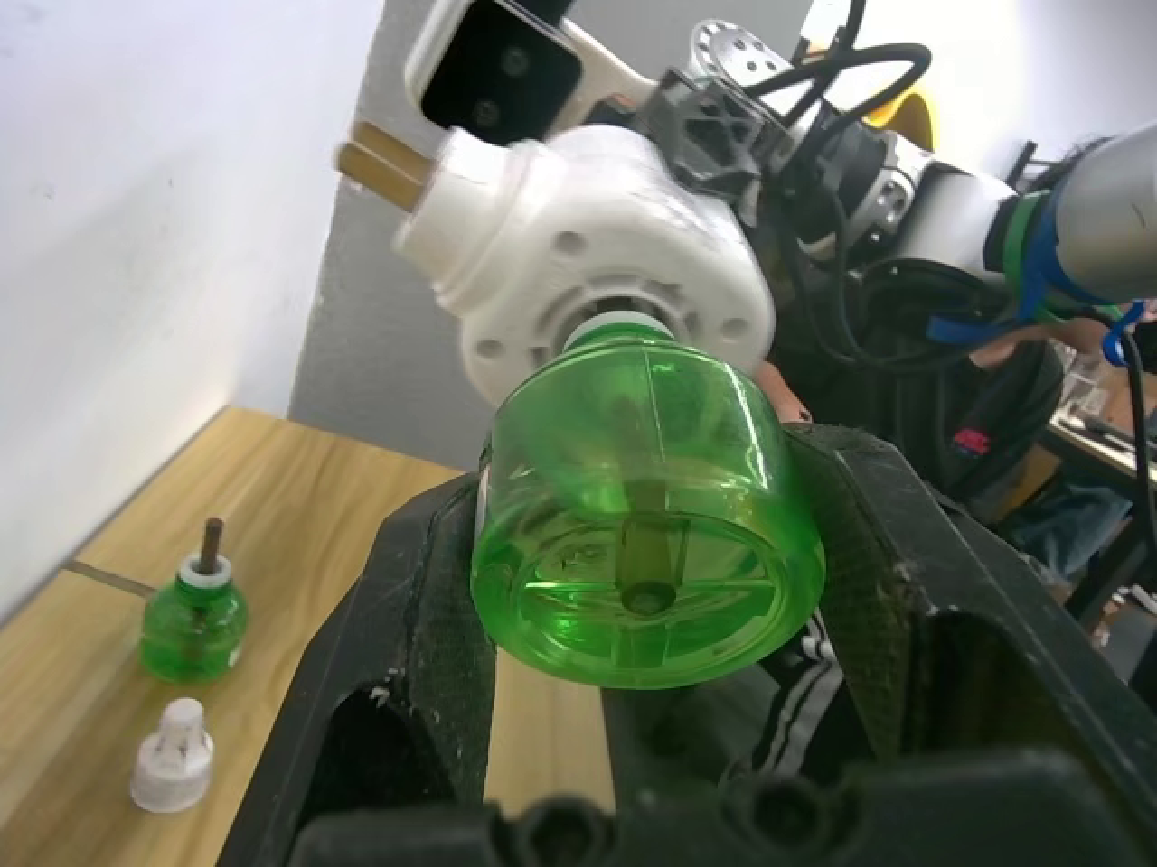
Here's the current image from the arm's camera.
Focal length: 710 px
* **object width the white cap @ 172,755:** 3 centimetres
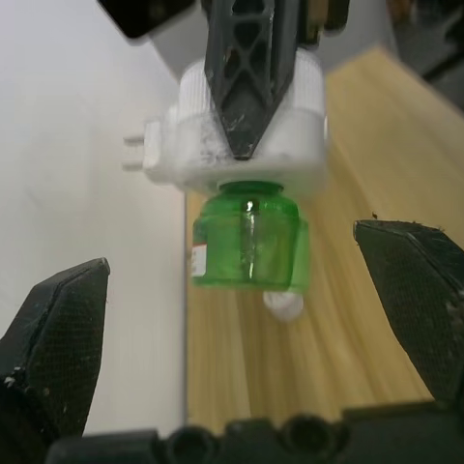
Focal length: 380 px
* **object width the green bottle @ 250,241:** 3 centimetres
